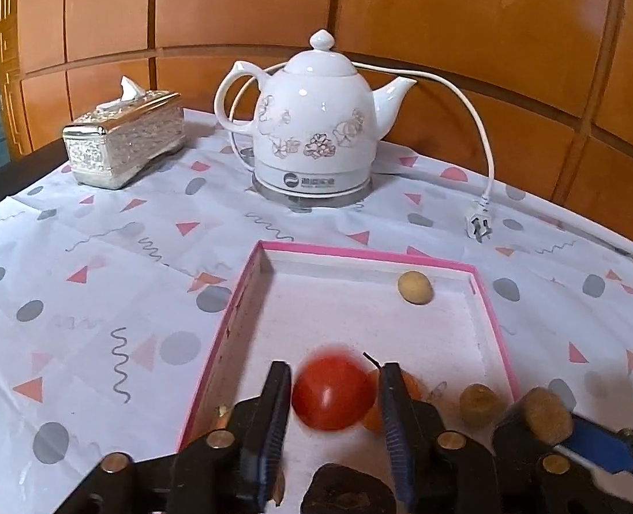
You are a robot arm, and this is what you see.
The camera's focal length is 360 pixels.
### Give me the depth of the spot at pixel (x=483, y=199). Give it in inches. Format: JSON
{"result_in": 14.5}

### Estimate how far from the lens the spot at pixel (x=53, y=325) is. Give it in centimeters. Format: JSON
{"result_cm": 23.9}

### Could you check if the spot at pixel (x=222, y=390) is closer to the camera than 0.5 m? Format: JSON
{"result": true}

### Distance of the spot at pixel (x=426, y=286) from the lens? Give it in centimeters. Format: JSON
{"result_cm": 27.5}

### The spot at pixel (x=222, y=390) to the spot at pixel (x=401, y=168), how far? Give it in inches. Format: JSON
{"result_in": 15.1}

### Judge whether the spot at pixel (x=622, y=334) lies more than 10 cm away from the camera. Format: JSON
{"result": true}

